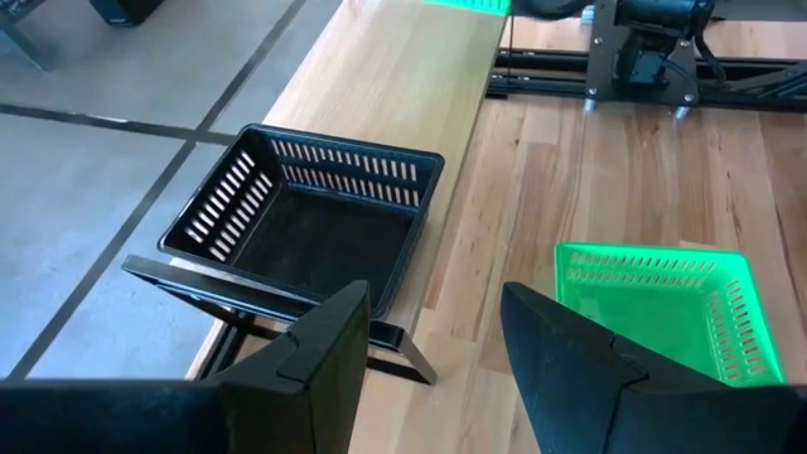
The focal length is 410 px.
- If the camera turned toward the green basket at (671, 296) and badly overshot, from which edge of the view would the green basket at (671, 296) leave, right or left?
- left
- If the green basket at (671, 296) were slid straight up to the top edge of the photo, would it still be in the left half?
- no
